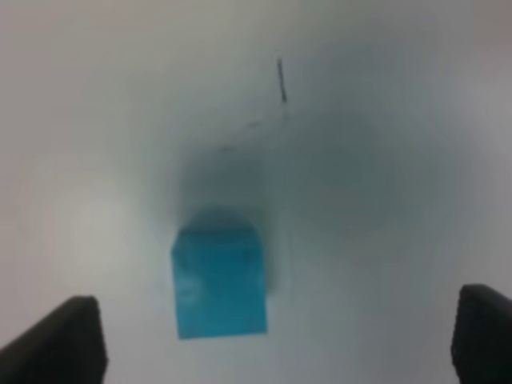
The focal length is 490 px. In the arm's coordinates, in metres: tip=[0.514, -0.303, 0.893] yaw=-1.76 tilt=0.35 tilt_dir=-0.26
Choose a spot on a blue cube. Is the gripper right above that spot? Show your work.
Blue cube: pixel (220, 280)
Where the gripper would land: (250, 251)
Gap right in the image: about -0.013 m
Gap up in the image: about -0.012 m
Image right, in the arm's axes = (cos(yaw), sin(yaw)) = (cos(-1.76), sin(-1.76)) = (-0.188, -0.982)
Image up, in the arm's axes = (-sin(yaw), cos(yaw)) = (0.982, -0.188)
Move = gap right * image right + gap up * image up = -0.013 * (-0.188, -0.982) + (-0.012) * (0.982, -0.188) = (-0.009, 0.015) m
New position = tip + move = (0.514, -0.303) + (-0.009, 0.015) = (0.505, -0.288) m
Distance to move = sqrt((-0.009)^2 + 0.015^2) = 0.017 m
Lined up (within 0.02 m)? 0.017 < 0.02, so yes
